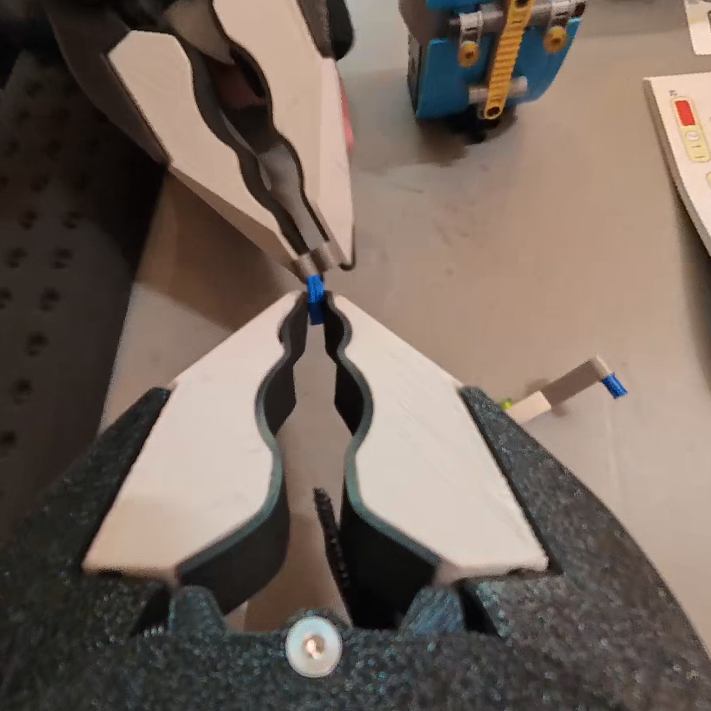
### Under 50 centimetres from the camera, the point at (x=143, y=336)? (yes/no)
yes

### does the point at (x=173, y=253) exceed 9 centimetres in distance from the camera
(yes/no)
yes

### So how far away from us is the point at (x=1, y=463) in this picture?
17.9 centimetres

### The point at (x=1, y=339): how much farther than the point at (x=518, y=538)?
12.7 centimetres

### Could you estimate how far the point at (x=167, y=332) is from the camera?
21.6 centimetres

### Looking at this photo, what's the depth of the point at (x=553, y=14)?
17.4 centimetres

